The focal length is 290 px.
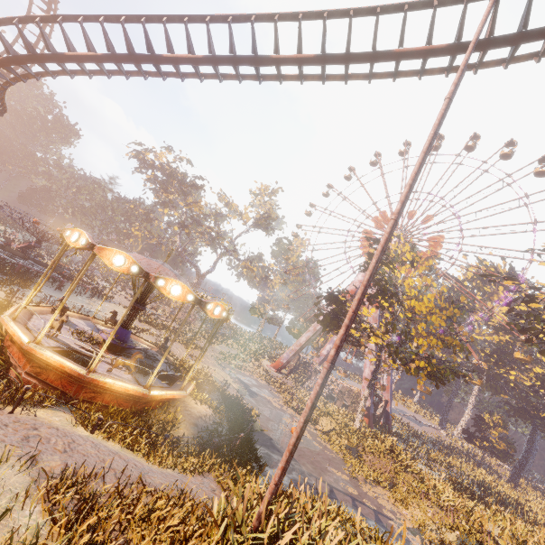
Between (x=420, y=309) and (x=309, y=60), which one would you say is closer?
(x=309, y=60)

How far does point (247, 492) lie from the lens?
601 centimetres

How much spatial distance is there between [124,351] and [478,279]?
7242 cm

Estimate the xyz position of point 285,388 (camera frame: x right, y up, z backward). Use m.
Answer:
(1.58, -13.94, -34.87)

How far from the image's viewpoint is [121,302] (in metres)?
32.4

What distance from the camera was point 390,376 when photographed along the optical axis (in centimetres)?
3948

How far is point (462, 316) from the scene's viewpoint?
91.2 feet

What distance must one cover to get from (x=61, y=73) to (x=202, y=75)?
277 inches

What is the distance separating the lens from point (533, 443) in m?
44.0

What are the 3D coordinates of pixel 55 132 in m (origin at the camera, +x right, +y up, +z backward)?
(-51.47, 33.24, -67.86)

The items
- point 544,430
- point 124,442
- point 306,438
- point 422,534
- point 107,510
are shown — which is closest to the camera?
point 107,510

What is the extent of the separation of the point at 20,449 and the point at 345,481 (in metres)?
16.7

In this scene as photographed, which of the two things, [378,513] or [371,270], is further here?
[378,513]

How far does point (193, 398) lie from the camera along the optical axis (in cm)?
1238

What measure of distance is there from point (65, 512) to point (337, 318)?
24747 millimetres

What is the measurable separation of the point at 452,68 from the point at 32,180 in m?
90.5

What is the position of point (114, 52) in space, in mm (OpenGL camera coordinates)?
(-6828, 9467, -12292)

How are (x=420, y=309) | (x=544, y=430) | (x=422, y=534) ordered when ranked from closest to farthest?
1. (x=422, y=534)
2. (x=420, y=309)
3. (x=544, y=430)

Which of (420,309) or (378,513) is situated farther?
(420,309)

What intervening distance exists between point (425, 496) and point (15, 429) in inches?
824

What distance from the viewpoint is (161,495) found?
5.83 m

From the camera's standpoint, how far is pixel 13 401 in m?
8.46

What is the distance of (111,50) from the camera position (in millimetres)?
12106
